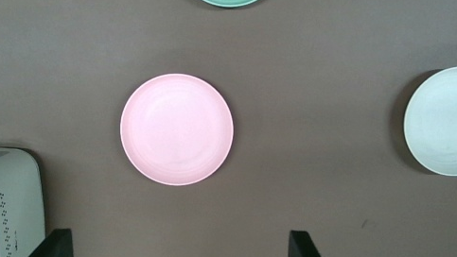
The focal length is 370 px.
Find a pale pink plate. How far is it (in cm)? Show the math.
Pixel: (177, 129)
Endpoints: (120, 129), (233, 129)
Size in the image = 233 − 120 = 113 px
Physical size ≈ 20.1 cm
Distance from the camera = focal length × physical size ÷ size in the image = 370 × 20.1 ÷ 113 = 65.8 cm
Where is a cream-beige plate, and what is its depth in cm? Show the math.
Pixel: (455, 121)
Endpoints: (453, 67), (453, 176)
Size in the image = 176 − 67 = 109 px
Physical size ≈ 19.4 cm
Distance from the camera = focal length × physical size ÷ size in the image = 370 × 19.4 ÷ 109 = 65.9 cm
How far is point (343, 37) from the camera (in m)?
0.654
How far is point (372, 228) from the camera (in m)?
0.695
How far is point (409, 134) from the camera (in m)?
0.646
